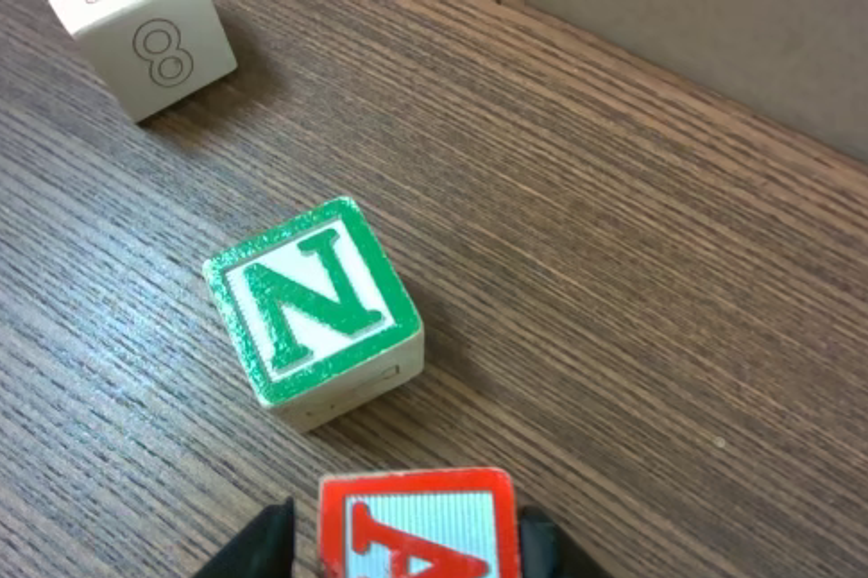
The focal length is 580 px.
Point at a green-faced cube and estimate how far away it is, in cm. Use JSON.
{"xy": [315, 306], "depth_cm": 10.1}
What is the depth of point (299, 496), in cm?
12.1
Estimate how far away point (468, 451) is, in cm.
12.3
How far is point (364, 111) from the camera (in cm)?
14.9
